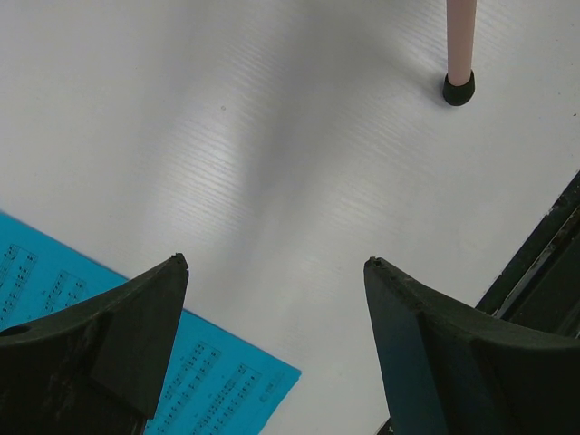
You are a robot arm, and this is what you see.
distance from fingertips to the pink stand leg? Roughly is fine.
Around 17 cm, I'd say.
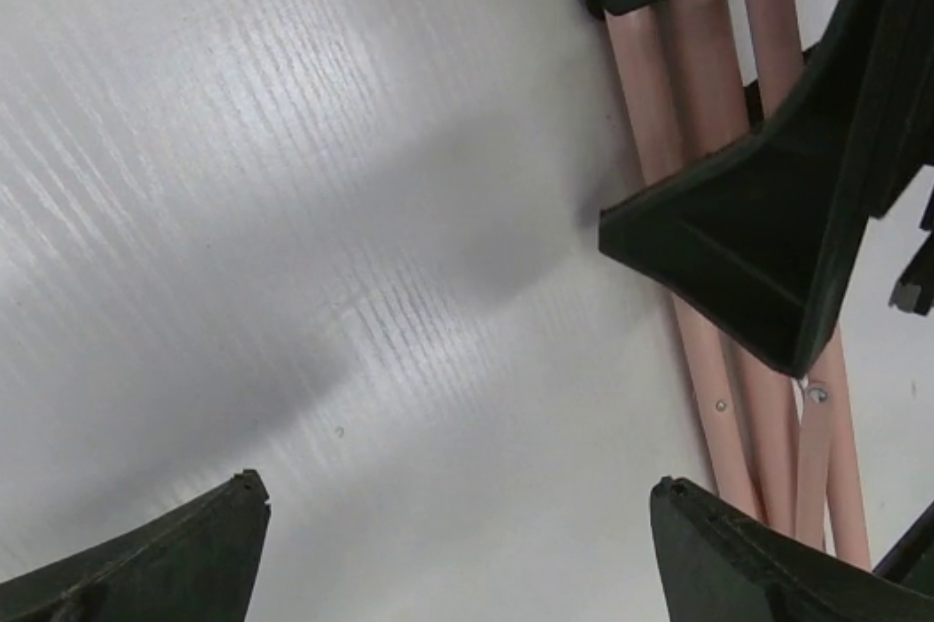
distance from fingertips to the pink tube at (637, 45)? Roughly is fine.
Around 15 cm, I'd say.
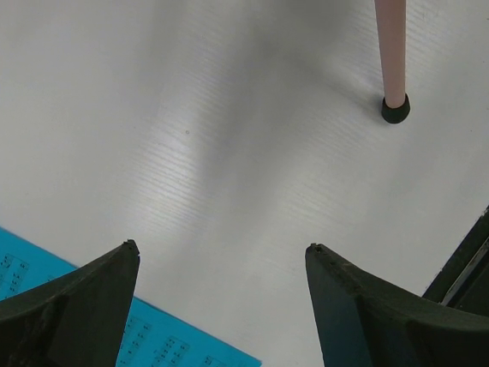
distance from fingertips to the pink stand leg? Roughly is fine.
Around 17 cm, I'd say.
